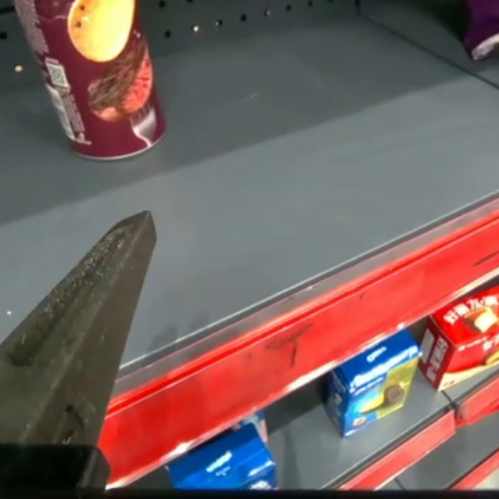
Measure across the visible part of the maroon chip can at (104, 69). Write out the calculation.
True span ≈ 5.8 cm
Edge pixels: (46, 84), (150, 58)
Span in pixels = √((150 − 46)² + (84 − 58)²) = 107 px
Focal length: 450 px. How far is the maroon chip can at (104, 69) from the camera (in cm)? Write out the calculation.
Depth = focal length × true span / span in pixels = 450 × 5.8 / 107 = 24.4 cm
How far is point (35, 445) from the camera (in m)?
0.065
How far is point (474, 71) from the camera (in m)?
0.395
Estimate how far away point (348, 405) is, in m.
0.503
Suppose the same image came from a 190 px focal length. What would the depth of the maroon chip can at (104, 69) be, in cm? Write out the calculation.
Depth = focal length × true span / span in pixels = 190 × 5.8 / 107 = 10.3 cm
